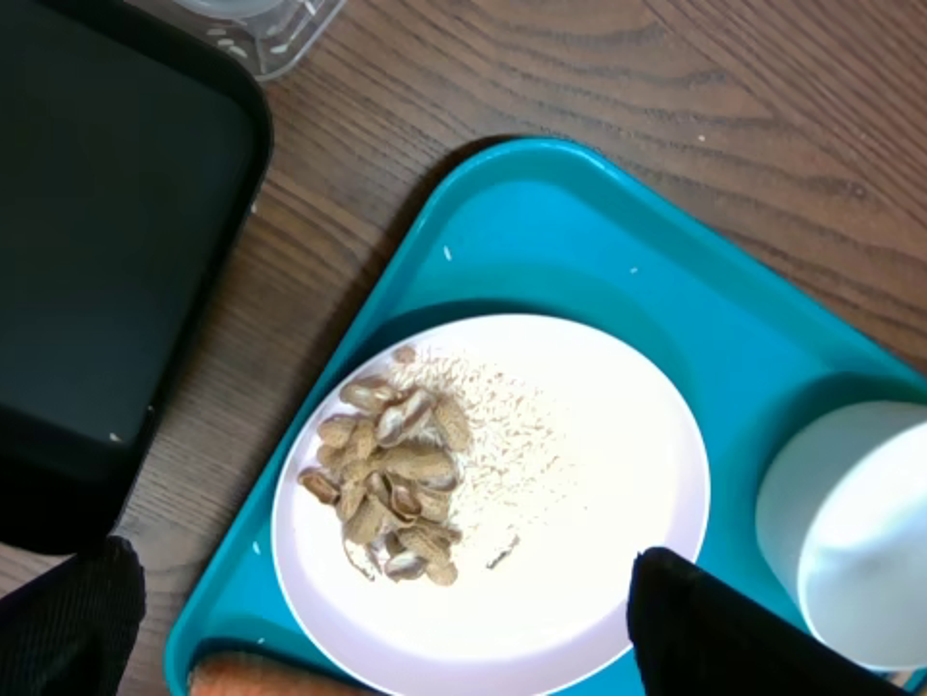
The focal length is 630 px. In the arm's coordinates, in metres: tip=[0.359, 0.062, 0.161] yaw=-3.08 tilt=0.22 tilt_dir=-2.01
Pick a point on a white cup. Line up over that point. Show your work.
White cup: at (881, 492)
Spot straight below the gripper: (344, 334)
Error right in the picture ≈ 0.255 m
Error up in the picture ≈ -0.082 m
Picture right, in the arm's axes = (cos(yaw), sin(yaw)) = (cos(-3.08), sin(-3.08)) = (-0.998, -0.062)
Picture up, in the arm's axes = (-sin(yaw), cos(yaw)) = (0.062, -0.998)
Move = error right · picture right + error up · picture up = 0.255 · (-0.998, -0.062) + (-0.082) · (0.062, -0.998) = (-0.260, 0.066) m
New position = tip + move = (0.359, 0.062) + (-0.260, 0.066) = (0.099, 0.128) m
Distance to move = √((-0.260)² + 0.066²) = 0.268 m
Lined up already (within 0.02 m)? 0.268 ≥ 0.02, so no
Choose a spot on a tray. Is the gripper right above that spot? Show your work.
Tray: at (547, 238)
Spot straight below the gripper: (344, 334)
Error right in the picture ≈ 0.081 m
Error up in the picture ≈ 0.035 m
Picture right, in the arm's axes = (cos(yaw), sin(yaw)) = (cos(-3.08), sin(-3.08)) = (-0.998, -0.062)
Picture up, in the arm's axes = (-sin(yaw), cos(yaw)) = (0.062, -0.998)
Move = error right · picture right + error up · picture up = 0.081 · (-0.998, -0.062) + 0.035 · (0.062, -0.998) = (-0.079, -0.040) m
New position = tip + move = (0.359, 0.062) + (-0.079, -0.040) = (0.280, 0.022) m
Distance to move = √((-0.079)² + (-0.040)²) = 0.089 m
Lined up (within 0.02 m)? 0.089 ≥ 0.02, so no
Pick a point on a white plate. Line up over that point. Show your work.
White plate: at (512, 631)
Spot straight below the gripper: (344, 334)
Error right in the picture ≈ 0.080 m
Error up in the picture ≈ -0.149 m
Picture right, in the arm's axes = (cos(yaw), sin(yaw)) = (cos(-3.08), sin(-3.08)) = (-0.998, -0.062)
Picture up, in the arm's axes = (-sin(yaw), cos(yaw)) = (0.062, -0.998)
Move = error right · picture right + error up · picture up = 0.080 · (-0.998, -0.062) + (-0.149) · (0.062, -0.998) = (-0.089, 0.144) m
New position = tip + move = (0.359, 0.062) + (-0.089, 0.144) = (0.270, 0.206) m
Distance to move = √((-0.089)² + 0.144²) = 0.169 m
Lined up already (within 0.02 m)? 0.169 ≥ 0.02, so no
